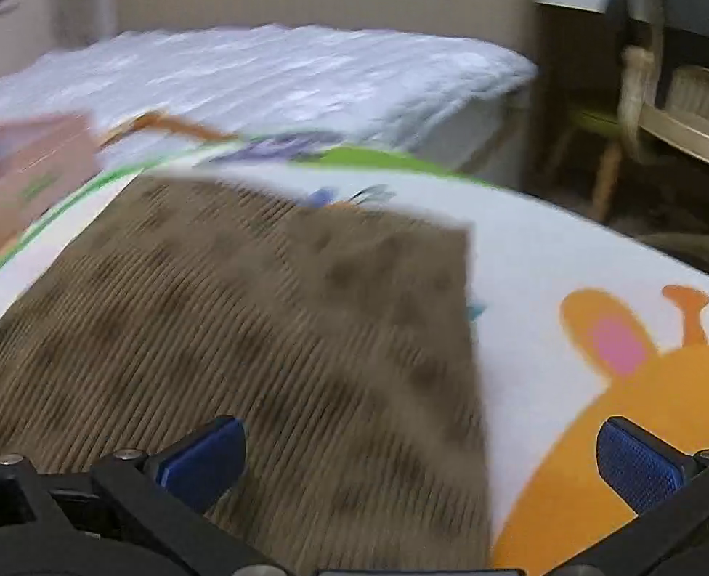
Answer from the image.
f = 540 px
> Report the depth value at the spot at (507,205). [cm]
Maybe 37.1 cm.
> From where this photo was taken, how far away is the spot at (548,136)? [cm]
It's about 151.5 cm away.
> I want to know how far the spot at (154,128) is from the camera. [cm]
62.8 cm, roughly.
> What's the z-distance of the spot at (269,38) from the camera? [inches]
Roughly 48.0 in from the viewpoint.
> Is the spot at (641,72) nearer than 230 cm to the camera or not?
yes
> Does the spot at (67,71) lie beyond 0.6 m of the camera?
yes
